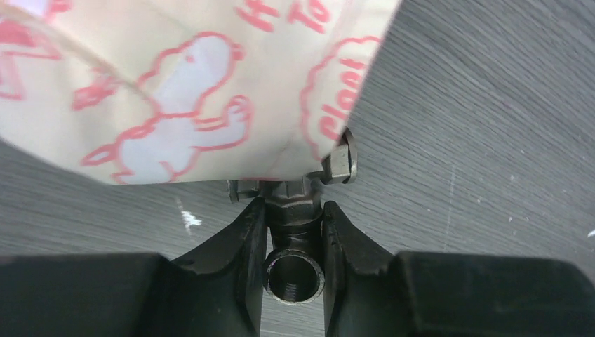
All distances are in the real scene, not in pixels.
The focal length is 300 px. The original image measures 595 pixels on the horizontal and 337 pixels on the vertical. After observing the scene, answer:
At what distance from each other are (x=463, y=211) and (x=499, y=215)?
0.096ft

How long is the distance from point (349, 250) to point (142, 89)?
2.92 inches

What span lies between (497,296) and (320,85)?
0.284 ft

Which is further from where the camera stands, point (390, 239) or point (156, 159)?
point (390, 239)

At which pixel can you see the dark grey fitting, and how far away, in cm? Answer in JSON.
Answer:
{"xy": [295, 223], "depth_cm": 12.3}

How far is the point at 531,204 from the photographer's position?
0.193 metres

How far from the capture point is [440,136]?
6.11 inches

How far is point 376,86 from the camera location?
13.6 centimetres

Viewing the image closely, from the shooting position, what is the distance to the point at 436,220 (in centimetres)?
18.3

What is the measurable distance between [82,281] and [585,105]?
22.7 centimetres

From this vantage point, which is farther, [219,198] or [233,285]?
[219,198]

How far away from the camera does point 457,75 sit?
0.141 metres

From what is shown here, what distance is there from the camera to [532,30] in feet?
0.450

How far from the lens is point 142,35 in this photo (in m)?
0.085

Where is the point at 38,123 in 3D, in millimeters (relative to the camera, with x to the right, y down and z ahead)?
(-69, -12, 79)

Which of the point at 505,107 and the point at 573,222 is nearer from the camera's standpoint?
the point at 505,107

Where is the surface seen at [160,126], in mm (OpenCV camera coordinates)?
(-40, -13, 89)

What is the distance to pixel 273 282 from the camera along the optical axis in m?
0.119

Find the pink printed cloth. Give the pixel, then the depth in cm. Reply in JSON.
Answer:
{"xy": [182, 84], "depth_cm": 9.0}
